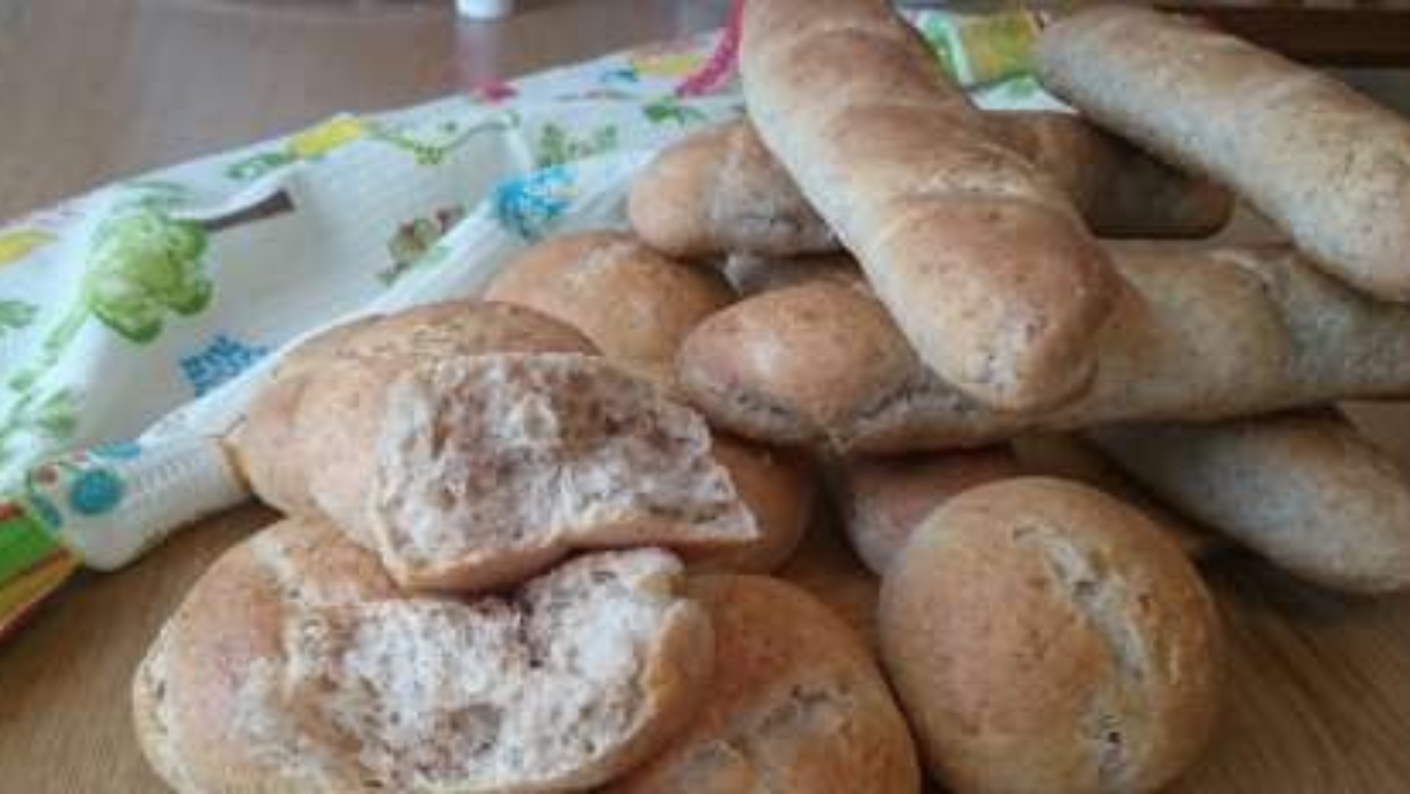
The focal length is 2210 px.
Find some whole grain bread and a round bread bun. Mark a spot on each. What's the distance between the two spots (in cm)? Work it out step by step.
Whole grain bread: at (1144, 357), depth ~ 60.2 cm
Round bread bun: at (347, 398), depth ~ 55.8 cm
Difference in the image plane ~ 21.2 cm
Depth difference = 60.2 - 55.8 = 4.4 cm
Distance = sqrt(difference in the image plane**2 + depth difference**2) = sqrt(21.2**2 + 4.4**2) = 21.7 cm
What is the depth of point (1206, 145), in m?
0.63
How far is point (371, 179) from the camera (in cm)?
79.0
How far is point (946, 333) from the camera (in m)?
0.53
